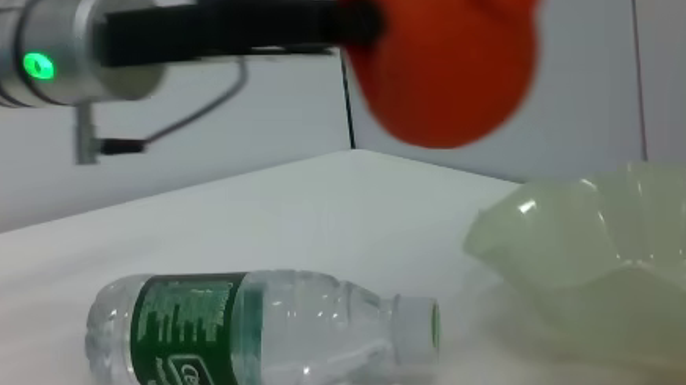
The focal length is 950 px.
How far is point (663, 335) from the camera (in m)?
0.452
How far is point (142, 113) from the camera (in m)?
0.943
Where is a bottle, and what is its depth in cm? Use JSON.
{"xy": [283, 333], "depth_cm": 46.5}
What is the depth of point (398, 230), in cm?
73.7
